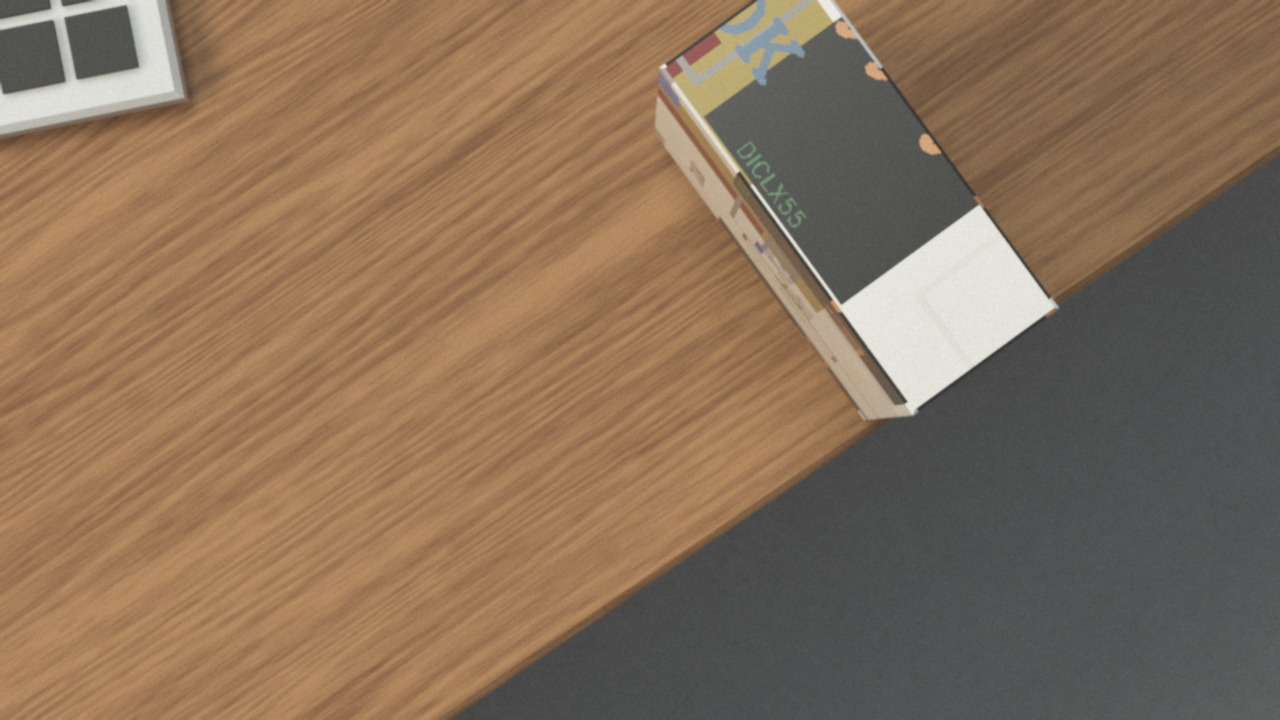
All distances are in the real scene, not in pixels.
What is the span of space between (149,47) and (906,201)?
0.24 m

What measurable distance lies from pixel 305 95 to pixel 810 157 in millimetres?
213

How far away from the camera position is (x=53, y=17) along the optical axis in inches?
38.29

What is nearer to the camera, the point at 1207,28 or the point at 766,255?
the point at 766,255

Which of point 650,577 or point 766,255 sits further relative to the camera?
point 650,577

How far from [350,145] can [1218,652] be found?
90.5 centimetres

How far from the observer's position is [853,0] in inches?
38.86

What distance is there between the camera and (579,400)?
3.231 feet

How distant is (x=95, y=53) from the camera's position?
3.180 feet

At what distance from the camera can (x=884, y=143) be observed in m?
0.81

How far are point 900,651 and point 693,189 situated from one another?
0.84 m

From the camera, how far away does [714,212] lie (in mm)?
978

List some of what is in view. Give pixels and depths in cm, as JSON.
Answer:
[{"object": "box", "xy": [844, 204], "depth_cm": 81.4}]

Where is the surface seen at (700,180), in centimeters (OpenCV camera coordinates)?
(1.5, -4.4, 94.3)

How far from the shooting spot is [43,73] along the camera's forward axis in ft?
3.18

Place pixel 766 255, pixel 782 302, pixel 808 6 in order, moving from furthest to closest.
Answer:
pixel 782 302 → pixel 766 255 → pixel 808 6

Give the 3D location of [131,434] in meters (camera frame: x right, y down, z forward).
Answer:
(-0.131, 0.019, 0.984)

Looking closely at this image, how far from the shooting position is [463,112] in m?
0.99
